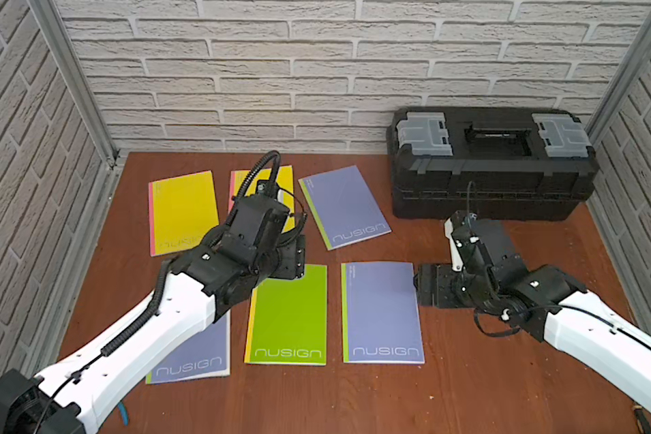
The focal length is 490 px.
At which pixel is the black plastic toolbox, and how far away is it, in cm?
(517, 163), 98.1 cm
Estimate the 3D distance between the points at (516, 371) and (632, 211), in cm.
46.5
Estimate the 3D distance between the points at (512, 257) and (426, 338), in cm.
35.7
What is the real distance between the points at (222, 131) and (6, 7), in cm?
49.8
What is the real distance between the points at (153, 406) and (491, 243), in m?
0.631
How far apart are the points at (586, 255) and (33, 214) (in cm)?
112.9
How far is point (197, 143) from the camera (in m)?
1.249
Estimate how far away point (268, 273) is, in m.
0.682
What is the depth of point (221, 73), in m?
1.096
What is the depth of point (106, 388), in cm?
44.3
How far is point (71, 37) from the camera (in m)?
1.020
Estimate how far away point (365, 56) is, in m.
1.063
